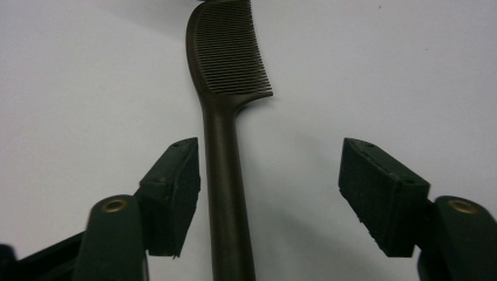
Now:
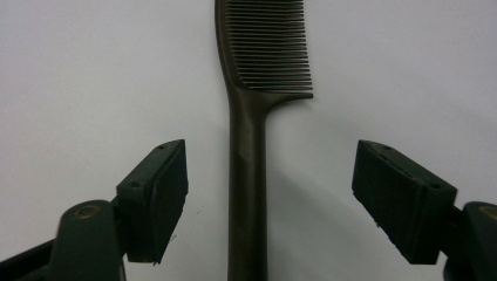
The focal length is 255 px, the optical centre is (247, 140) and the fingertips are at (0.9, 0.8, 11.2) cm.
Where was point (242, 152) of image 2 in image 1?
[216, 154]
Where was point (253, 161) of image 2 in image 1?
[227, 162]
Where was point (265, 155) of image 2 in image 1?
[238, 154]
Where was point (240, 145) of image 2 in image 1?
[215, 147]
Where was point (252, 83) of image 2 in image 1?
[219, 89]
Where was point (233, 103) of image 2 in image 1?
[205, 107]
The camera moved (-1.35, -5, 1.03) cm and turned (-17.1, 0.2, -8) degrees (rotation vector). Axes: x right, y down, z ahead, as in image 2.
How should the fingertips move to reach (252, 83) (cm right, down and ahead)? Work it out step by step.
Match in image 1: (219, 89)
Lens distortion: small
Without the rotation = (219, 89) rotated by (17.1, -0.2, 8) degrees = (229, -2)
Parallax in y = -2 − 83 = -85 px
Pixels from centre = -2 − 140 = -142 px
Depth = (focal length × move down − pixels from centre × move ahead) / parallax = (255 × (-5) − (-142) × 1.03) / (-85) = (-1275 − (-146.26)) / (-85) = -1128.74 / (-85) = 13.3 cm
Right of the camera = (x − centre x) × depth / focal length = (252 − 247) × 13.3 / 255 = 0.3 cm
Down from the camera = (y − centre y) × depth / focal length = (83 − 140) × 13.3 / 255 = -3.0 cm
From the fingertips = (right, down, depth) − fingertips = (0.3, -3.0, 13.3) − (0.9, 0.8, 11.2) = (-0.6, -3.8, 2.1) cm
Would closing now pinch that exact spot? no
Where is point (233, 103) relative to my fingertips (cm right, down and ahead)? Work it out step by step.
Match in image 1: (205, 107)
Lens distortion: small
Without the rotation = (205, 107) rotated by (17.1, -0.2, 8) degrees = (211, 18)
Parallax in y = 18 − 103 = -85 px
Pixels from centre = 18 − 140 = -122 px
Depth = (focal length × move down − pixels from centre × move ahead) / parallax = (255 × (-5) − (-122) × 1.03) / (-85) = (-1275 − (-125.66)) / (-85) = -1149.34 / (-85) = 13.5 cm
Right of the camera = (x − centre x) × depth / focal length = (233 − 247) × 13.5 / 255 = -0.7 cm
Down from the camera = (y − centre y) × depth / focal length = (103 − 140) × 13.5 / 255 = -2.0 cm
From the fingertips = (right, down, depth) − fingertips = (-0.7, -2.0, 13.5) − (0.9, 0.8, 11.2) = (-1.6, -2.8, 2.3) cm
Would closing now pinch that exact spot? no
